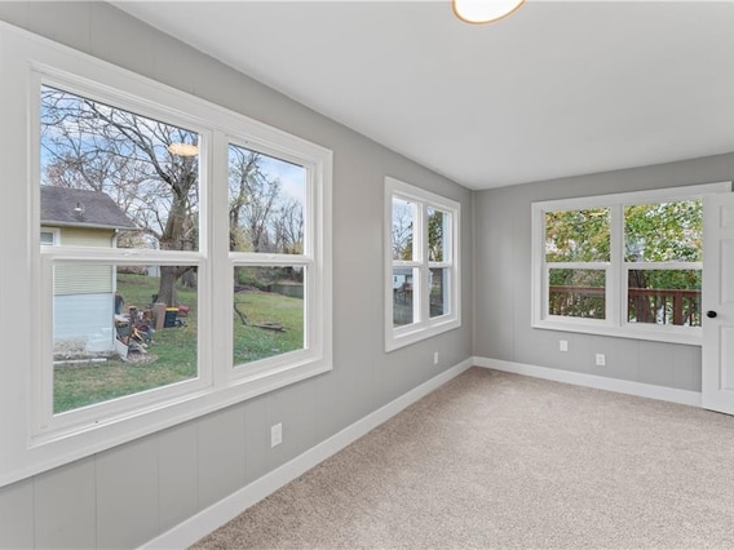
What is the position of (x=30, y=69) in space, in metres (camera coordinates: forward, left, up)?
(1.24, 1.17, 0.71)

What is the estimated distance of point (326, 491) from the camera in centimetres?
216

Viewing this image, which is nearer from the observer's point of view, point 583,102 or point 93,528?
point 93,528

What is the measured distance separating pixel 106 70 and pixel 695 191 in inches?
182

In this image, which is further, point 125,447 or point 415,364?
point 415,364

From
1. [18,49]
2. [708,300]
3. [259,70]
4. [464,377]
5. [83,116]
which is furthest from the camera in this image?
[464,377]

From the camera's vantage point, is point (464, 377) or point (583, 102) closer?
point (583, 102)

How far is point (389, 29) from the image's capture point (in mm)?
1638

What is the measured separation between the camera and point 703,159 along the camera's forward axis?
3.56 meters

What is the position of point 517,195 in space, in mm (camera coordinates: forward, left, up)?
(4594, -1829, 970)

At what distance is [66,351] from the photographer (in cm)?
139

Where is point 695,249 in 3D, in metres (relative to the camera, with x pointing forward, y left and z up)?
(3.69, -3.16, 0.24)

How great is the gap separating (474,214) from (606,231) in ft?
4.80

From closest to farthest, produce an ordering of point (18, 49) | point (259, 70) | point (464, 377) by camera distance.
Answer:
point (18, 49), point (259, 70), point (464, 377)

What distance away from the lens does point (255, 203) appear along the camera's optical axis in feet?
7.09

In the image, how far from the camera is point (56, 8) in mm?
1293

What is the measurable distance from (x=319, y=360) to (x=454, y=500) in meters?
1.13

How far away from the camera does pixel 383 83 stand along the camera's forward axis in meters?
2.12

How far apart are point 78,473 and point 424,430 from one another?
2.30 meters

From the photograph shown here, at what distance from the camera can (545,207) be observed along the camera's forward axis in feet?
14.4

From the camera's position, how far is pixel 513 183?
15.0ft

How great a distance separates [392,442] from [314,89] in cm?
247

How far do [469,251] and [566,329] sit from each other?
144 cm
